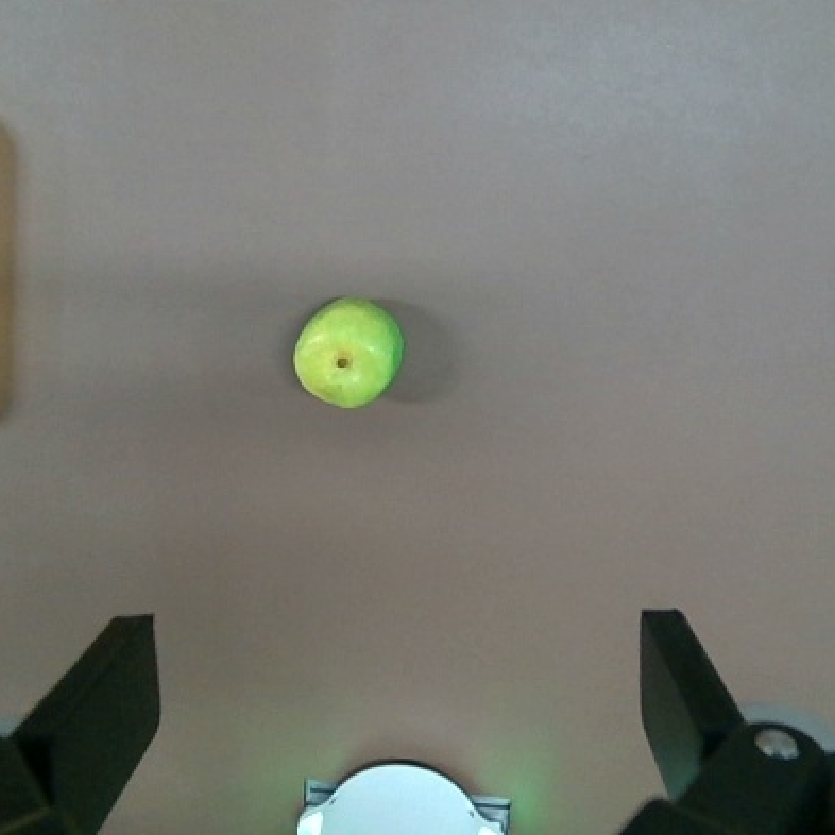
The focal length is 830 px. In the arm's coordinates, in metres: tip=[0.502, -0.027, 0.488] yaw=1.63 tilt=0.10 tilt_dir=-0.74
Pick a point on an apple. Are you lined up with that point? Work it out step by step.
Apple: at (347, 358)
Where the gripper would land: (478, 287)
Gap right in the image ≈ -0.094 m
Gap up in the image ≈ -0.043 m
Image right, in the arm's axes = (cos(yaw), sin(yaw)) = (cos(1.63), sin(1.63)) = (-0.059, 0.998)
Image up, in the arm's axes = (-sin(yaw), cos(yaw)) = (-0.998, -0.059)
Move = gap right × image right + gap up × image up = -0.094 × (-0.059, 0.998) + (-0.043) × (-0.998, -0.059) = (0.048, -0.091) m
New position = tip + move = (0.502, -0.027) + (0.048, -0.091) = (0.550, -0.118) m
Length of the move = √(0.048² + (-0.091)²) = 0.103 m
Lined up (within 0.02 m)? 0.103 ≥ 0.02, so no
